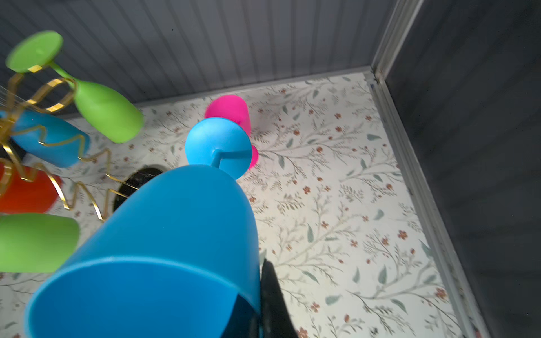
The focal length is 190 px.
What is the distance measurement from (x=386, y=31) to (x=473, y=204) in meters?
0.427

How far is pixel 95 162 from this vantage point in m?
0.577

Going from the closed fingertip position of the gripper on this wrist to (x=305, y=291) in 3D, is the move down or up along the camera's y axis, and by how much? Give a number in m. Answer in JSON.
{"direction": "down", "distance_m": 0.174}

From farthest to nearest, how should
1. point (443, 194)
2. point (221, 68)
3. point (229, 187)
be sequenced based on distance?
1. point (221, 68)
2. point (443, 194)
3. point (229, 187)

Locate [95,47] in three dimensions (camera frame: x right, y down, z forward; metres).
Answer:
(-0.445, -0.298, 0.512)

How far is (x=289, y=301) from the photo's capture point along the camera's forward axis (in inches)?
14.02

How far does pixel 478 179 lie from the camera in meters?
0.321

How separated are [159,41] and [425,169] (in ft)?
2.405

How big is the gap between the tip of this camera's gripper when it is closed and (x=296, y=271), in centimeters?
32.5

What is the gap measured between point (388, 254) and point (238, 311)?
0.405 m

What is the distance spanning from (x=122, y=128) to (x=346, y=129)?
1.645 ft

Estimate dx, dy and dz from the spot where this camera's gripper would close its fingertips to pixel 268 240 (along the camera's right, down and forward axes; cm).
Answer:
(1.8, 10.2, 31.2)

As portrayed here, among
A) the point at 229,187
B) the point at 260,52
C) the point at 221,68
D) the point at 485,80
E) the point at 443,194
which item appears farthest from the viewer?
the point at 221,68

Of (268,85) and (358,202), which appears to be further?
(268,85)

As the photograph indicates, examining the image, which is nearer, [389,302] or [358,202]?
[389,302]

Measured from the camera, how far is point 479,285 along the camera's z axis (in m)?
0.339

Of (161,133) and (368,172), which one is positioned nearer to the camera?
(368,172)

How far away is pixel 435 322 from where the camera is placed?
311 millimetres

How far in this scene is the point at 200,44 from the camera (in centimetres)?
51.5

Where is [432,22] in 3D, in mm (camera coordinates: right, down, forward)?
(354, -273, 388)

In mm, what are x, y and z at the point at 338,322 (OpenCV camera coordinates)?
(138, 260, 332)

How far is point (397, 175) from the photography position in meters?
0.415

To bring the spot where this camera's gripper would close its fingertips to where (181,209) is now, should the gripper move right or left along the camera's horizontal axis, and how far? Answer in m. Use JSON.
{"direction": "left", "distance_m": 0.031}

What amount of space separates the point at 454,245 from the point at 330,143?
0.312 m

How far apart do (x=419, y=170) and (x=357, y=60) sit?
1.116 ft

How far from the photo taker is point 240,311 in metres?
0.064

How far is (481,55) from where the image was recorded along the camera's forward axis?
0.299 m
